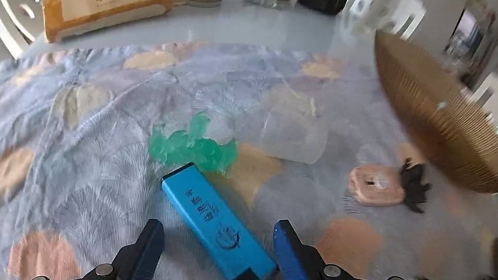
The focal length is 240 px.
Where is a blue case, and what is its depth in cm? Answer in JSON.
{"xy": [237, 252], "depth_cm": 11.0}
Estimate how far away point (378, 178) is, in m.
0.15
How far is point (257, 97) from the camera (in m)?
0.20
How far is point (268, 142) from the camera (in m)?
0.17
